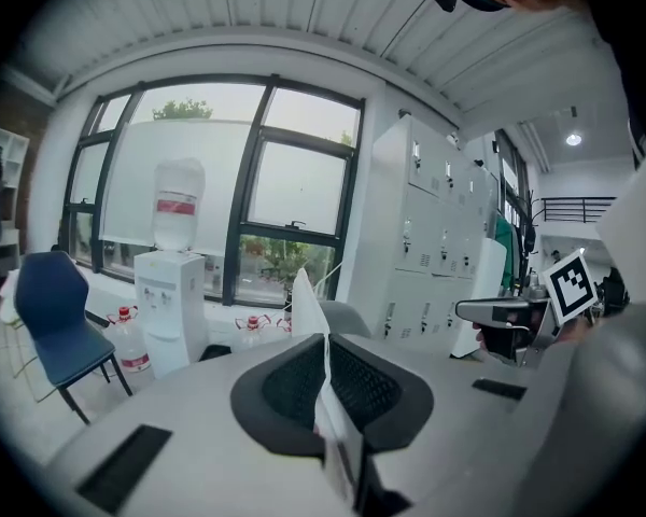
When the surface at (446, 349) and the surface at (309, 107) are compared by distance to the camera, the closer is the surface at (446, 349).
The surface at (457, 217) has a depth from the camera of 3 feet.
The camera is separated from the surface at (254, 213) by 4 feet.
